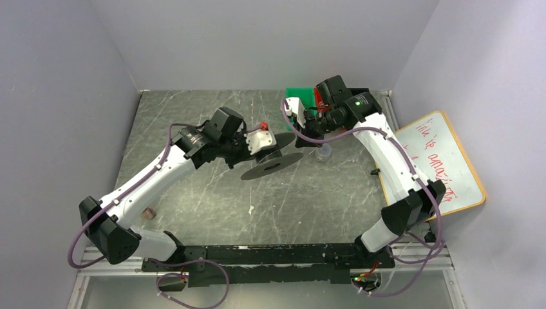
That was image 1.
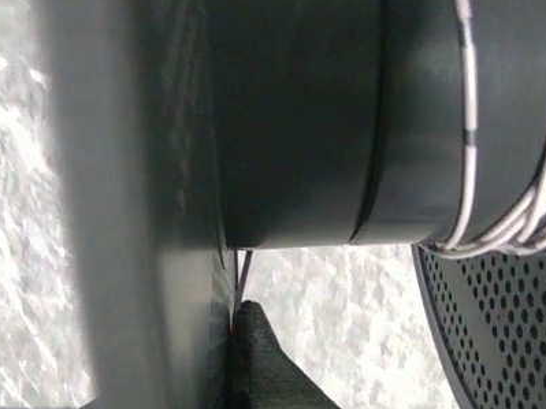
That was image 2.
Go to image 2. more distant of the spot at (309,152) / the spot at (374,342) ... The spot at (374,342).
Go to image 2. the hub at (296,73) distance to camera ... 0.083 meters.
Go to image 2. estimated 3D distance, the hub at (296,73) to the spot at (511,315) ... 0.076 meters.
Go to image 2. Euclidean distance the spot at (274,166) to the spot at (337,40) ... 0.020 meters.
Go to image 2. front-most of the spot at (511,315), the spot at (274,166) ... The spot at (274,166).
